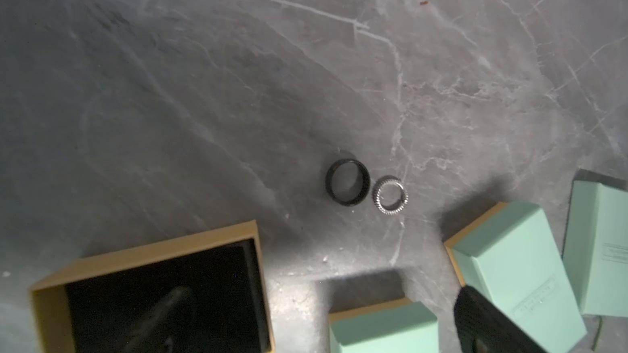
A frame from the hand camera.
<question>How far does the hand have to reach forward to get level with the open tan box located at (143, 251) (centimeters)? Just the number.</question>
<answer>2.2</answer>
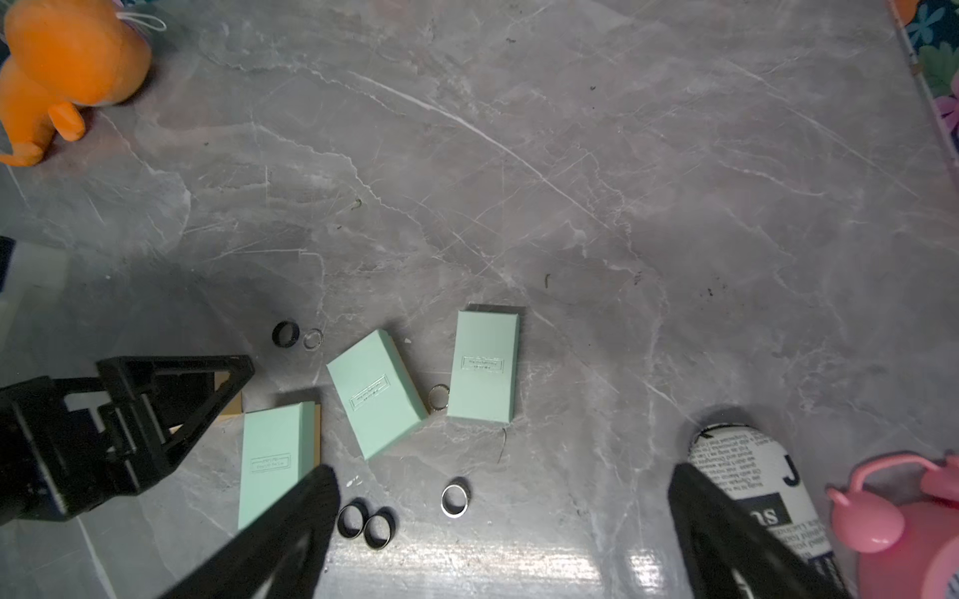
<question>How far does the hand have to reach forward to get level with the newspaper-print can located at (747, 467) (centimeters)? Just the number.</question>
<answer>8.0</answer>
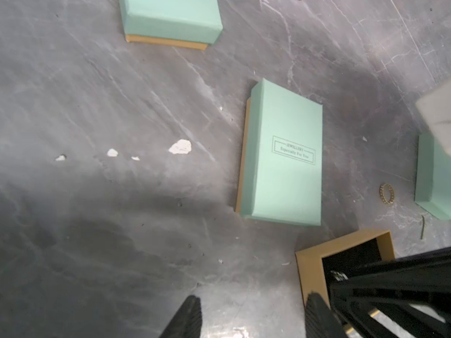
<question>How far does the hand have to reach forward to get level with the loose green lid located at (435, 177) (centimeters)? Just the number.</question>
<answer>16.6</answer>
